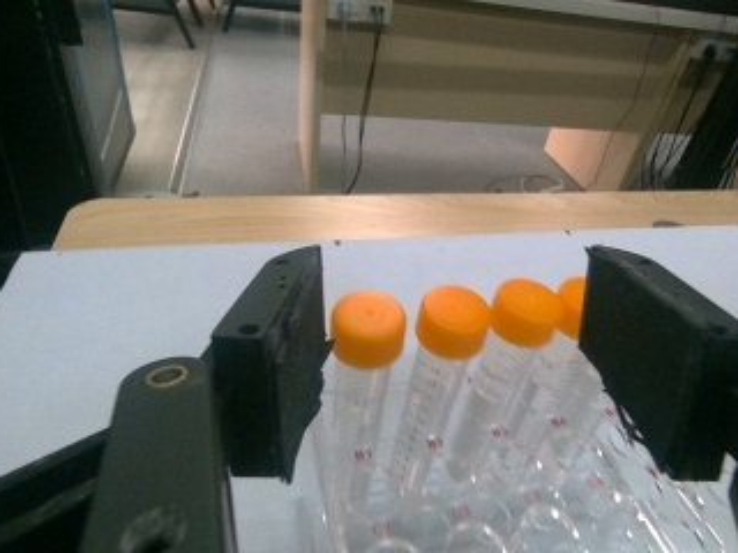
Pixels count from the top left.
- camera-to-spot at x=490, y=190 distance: 1.97 metres
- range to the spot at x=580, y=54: 1.47 metres
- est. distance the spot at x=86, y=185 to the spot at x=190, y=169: 0.59 metres
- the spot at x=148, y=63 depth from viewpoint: 2.72 metres
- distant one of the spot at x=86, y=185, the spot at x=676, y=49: the spot at x=676, y=49
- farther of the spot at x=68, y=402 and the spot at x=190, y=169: the spot at x=190, y=169
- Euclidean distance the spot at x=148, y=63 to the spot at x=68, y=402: 2.93 metres
